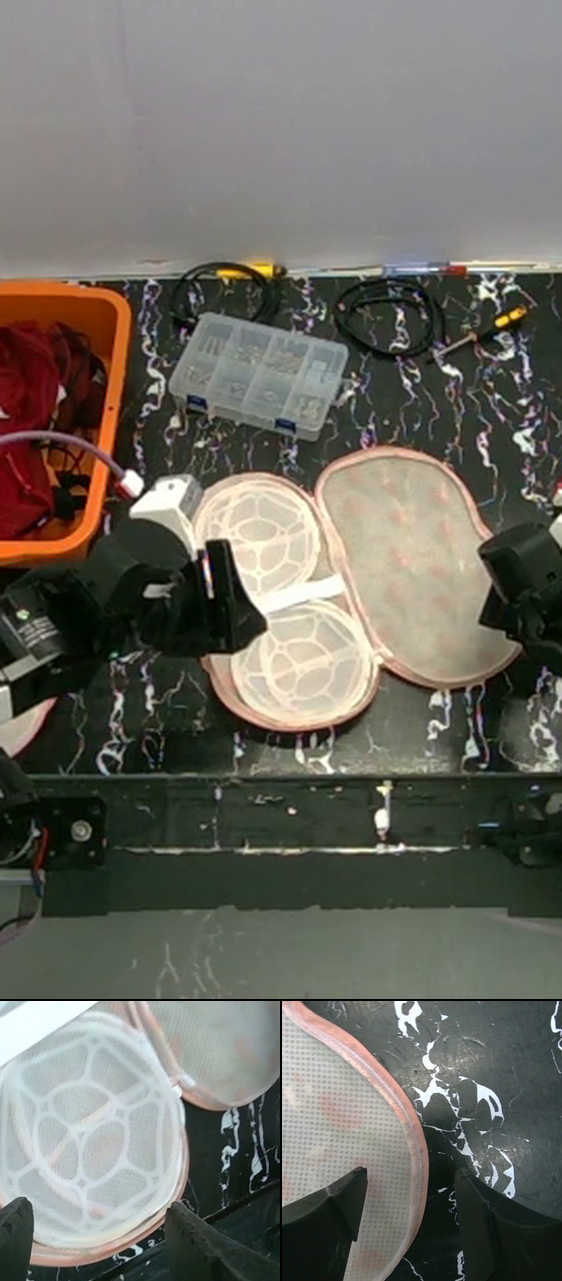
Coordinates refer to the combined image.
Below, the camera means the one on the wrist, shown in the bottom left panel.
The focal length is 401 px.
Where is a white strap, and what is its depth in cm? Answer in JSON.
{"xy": [19, 1014], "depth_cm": 22.7}
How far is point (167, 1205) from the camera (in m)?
0.282
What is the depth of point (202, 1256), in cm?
9.3
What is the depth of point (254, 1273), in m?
0.080
